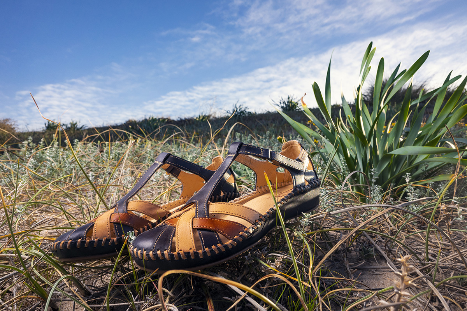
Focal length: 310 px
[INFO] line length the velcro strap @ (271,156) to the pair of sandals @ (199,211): 3.7 inches
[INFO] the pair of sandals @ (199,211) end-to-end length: 10.8 inches
